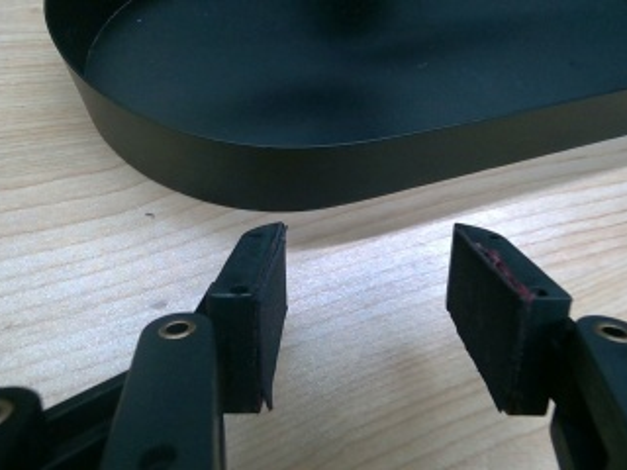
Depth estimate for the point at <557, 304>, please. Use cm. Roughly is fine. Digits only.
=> 7
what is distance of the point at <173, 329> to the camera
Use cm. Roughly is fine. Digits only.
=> 7
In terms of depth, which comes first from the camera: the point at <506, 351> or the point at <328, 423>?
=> point at <506, 351>
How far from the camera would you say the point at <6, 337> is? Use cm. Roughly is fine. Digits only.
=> 11
